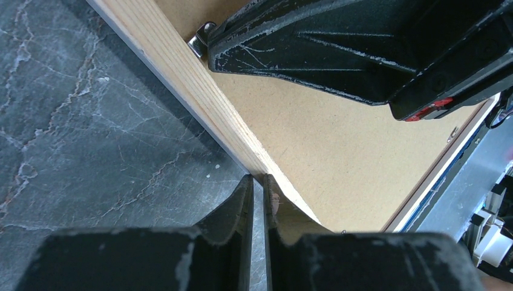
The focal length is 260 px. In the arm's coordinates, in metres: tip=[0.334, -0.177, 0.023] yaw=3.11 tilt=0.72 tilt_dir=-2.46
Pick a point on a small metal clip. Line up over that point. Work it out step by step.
Small metal clip: pixel (198, 45)
Where the gripper would land: (242, 166)
Offset right in the picture ≈ -0.025 m
Offset up in the picture ≈ 0.072 m
Picture right, in the arm's axes = (cos(yaw), sin(yaw)) = (cos(3.11), sin(3.11)) = (-1.000, 0.032)
Picture up, in the arm's axes = (-sin(yaw), cos(yaw)) = (-0.032, -1.000)
Move = offset right × picture right + offset up × picture up = -0.025 × (-1.000, 0.032) + 0.072 × (-0.032, -1.000) = (0.023, -0.073) m
Goal = tip + move = (0.334, -0.177) + (0.023, -0.073) = (0.357, -0.250) m
Length of the move = √(0.023² + (-0.073)²) = 0.077 m
Lined up before moving (within 0.02 m)? 0.077 ≥ 0.02, so no
